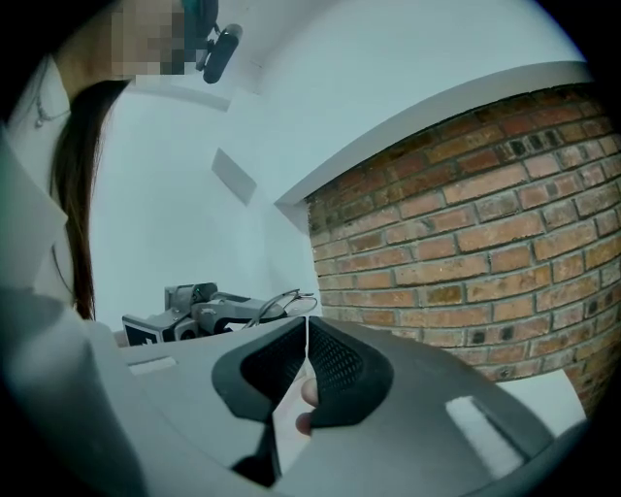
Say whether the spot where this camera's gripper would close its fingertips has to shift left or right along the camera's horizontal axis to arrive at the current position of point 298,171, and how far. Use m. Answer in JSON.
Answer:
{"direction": "left", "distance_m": 0.034}

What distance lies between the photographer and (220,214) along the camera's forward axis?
54.0 cm

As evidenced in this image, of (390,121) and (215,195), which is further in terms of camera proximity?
(215,195)

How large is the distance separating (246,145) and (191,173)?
26.8 cm

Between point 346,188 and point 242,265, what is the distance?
0.496 meters

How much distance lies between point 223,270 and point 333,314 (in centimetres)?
45.6

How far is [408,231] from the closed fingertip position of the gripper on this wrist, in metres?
0.379

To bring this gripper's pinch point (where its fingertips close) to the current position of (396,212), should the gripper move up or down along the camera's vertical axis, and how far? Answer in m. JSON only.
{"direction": "up", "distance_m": 0.150}

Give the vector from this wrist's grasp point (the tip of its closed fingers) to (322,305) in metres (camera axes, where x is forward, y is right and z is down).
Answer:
(0.472, 0.054, 0.190)

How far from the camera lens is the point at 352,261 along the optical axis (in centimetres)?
48.1

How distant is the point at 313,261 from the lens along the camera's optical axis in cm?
61.8

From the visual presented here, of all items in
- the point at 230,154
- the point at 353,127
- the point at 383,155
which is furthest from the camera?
the point at 230,154

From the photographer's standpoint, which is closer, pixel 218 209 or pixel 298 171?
pixel 298 171

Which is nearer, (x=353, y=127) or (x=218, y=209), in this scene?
(x=353, y=127)

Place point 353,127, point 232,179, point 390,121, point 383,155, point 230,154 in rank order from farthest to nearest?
point 232,179, point 230,154, point 383,155, point 353,127, point 390,121

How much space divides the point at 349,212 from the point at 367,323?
1.250 feet

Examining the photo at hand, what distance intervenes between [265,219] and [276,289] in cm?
26.2

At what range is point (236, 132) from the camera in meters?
0.528

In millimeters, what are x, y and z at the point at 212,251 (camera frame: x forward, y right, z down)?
(494, -375, 21)

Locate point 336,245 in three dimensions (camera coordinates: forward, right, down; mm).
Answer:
(534, 92, -4)

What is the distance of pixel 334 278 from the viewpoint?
0.538 m

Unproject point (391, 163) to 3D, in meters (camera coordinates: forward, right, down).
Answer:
(0.377, 0.243, -0.250)

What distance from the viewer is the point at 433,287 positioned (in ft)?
0.991

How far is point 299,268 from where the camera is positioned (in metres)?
0.574

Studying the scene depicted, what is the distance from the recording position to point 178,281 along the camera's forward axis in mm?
401

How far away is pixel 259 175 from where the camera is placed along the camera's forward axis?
1.789ft

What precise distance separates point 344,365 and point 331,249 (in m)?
0.492
